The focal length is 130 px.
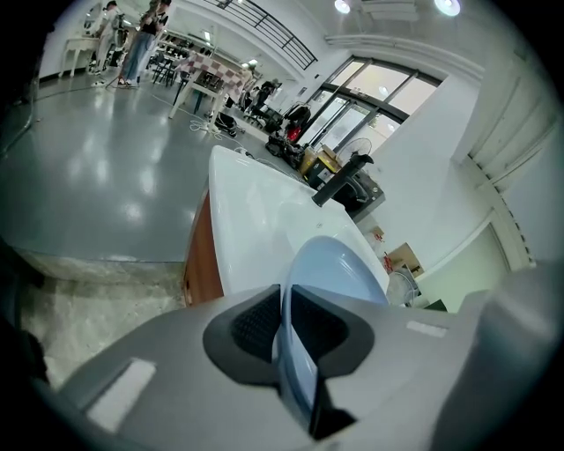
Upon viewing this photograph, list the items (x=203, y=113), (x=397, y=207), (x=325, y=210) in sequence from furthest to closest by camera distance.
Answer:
(x=397, y=207) → (x=203, y=113) → (x=325, y=210)

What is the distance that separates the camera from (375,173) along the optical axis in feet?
7.184

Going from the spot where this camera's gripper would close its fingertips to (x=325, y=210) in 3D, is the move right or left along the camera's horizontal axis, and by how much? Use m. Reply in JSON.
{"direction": "right", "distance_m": 0.128}

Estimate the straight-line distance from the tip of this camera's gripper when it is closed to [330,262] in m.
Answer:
0.086

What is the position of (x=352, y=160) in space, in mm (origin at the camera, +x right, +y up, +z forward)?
(180, 164, 313)

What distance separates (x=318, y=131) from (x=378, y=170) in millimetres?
2285

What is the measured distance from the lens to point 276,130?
399.4 centimetres

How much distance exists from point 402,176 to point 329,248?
109.55 inches

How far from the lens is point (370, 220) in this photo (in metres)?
2.236

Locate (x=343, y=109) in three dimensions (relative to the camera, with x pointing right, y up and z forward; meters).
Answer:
(1.674, 3.206, 2.917)

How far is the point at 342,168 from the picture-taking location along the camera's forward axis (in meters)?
0.333

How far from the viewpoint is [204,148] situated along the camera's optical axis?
3.431ft

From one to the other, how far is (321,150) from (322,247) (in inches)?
134.27

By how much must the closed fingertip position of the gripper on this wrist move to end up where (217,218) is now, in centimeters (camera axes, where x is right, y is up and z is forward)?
(-8.1, 5.8, 2.7)

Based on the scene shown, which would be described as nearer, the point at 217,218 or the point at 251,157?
the point at 217,218

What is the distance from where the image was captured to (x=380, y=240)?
5.291 feet

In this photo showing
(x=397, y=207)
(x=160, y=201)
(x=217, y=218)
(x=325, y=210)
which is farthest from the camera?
(x=397, y=207)

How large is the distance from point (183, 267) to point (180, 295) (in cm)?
18.9

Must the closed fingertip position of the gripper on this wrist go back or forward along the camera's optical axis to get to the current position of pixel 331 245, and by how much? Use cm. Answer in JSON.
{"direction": "forward", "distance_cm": 6.9}

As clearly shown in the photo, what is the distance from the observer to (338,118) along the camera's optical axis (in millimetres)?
3015

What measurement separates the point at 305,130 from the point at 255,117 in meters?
1.650

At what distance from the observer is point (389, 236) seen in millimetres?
1993

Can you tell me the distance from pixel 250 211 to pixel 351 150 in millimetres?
3537

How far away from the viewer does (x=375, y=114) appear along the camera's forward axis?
2.315 metres

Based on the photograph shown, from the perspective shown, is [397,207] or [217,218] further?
[397,207]

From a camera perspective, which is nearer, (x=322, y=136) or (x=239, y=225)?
(x=239, y=225)

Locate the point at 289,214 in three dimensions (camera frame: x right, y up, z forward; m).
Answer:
(0.011, 0.016, 0.256)
